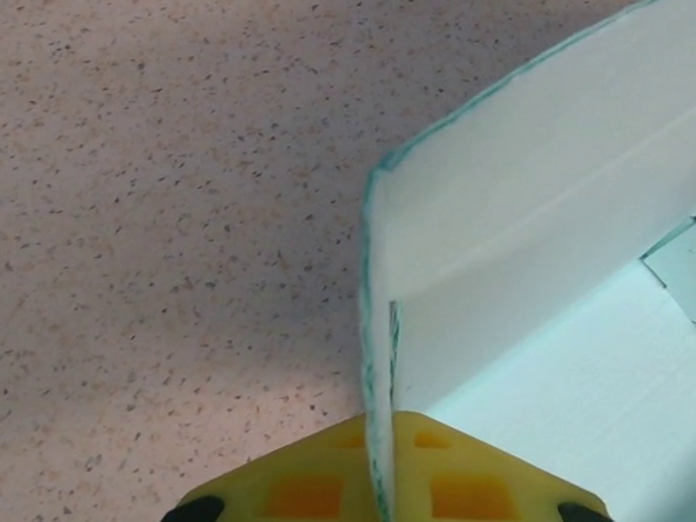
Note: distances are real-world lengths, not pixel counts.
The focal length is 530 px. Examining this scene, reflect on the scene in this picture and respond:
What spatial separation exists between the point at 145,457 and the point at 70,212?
0.109 meters

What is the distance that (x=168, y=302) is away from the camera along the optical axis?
227 mm

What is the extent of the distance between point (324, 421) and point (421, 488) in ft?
0.498

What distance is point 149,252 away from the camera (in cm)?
23.3

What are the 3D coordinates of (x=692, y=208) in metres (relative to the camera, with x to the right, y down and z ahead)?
(0.136, -0.021, 0.199)

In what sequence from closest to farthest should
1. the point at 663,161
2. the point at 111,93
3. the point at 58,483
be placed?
the point at 663,161 < the point at 58,483 < the point at 111,93

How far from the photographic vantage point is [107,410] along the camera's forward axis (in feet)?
0.698

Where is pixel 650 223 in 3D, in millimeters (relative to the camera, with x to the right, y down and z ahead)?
(110, -14, 185)

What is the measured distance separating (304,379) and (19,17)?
0.746ft

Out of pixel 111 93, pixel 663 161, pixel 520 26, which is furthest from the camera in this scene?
pixel 520 26

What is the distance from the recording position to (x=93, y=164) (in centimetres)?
24.5

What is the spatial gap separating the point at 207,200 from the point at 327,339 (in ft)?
0.271

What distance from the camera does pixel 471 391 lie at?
0.218 metres

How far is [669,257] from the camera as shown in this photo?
0.719ft

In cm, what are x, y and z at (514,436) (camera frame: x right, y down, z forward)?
(6.8, 7.1, 21.3)

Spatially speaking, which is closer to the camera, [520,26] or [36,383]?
[36,383]

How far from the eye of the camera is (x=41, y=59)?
0.857 ft

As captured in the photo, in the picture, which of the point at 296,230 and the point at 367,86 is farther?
the point at 367,86

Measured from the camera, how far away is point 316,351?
22.2 centimetres

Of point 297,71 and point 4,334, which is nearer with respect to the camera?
point 4,334

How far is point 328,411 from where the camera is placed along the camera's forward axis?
0.703 ft

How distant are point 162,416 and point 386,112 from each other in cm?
16.7

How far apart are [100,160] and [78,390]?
101 mm
